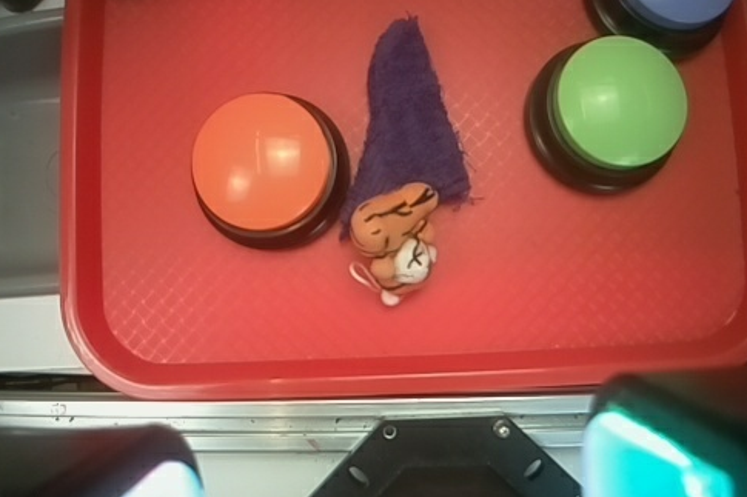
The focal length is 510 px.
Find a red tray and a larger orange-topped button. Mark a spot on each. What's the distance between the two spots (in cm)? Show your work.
Red tray: at (550, 282), depth ≈ 29.1 cm
Larger orange-topped button: at (261, 159), depth ≈ 25.8 cm
Gap in the image plane ≈ 17.0 cm
Depth gap = 29.1 - 25.8 = 3.3 cm
Distance = √(gap in the image plane² + depth gap²) = √(17.0² + 3.3²) = 17.3 cm
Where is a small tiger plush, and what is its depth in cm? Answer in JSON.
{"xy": [395, 230], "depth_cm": 25.2}
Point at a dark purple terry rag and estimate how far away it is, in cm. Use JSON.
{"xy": [410, 113], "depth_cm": 28.0}
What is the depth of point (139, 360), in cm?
28.4
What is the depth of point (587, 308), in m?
0.29
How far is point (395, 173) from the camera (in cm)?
27.7
